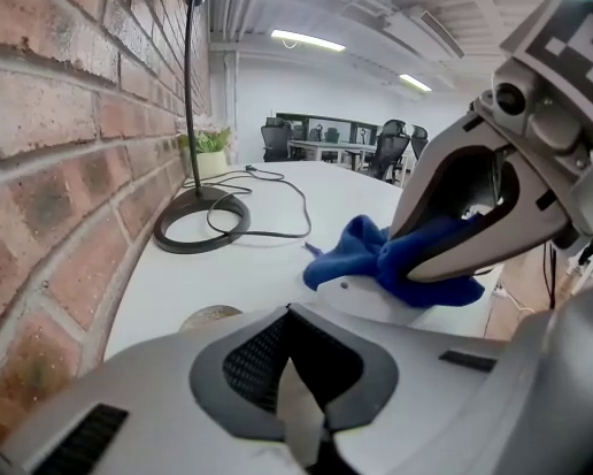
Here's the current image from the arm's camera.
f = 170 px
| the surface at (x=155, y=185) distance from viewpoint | 0.24 meters. |
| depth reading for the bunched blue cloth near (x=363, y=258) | 0.13 meters. |
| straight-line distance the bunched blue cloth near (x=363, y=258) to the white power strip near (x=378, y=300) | 0.03 meters. |
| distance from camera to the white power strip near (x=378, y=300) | 0.11 meters. |
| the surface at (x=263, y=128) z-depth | 2.50 meters. |
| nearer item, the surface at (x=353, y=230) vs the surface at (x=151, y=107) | The surface at (x=353, y=230). |
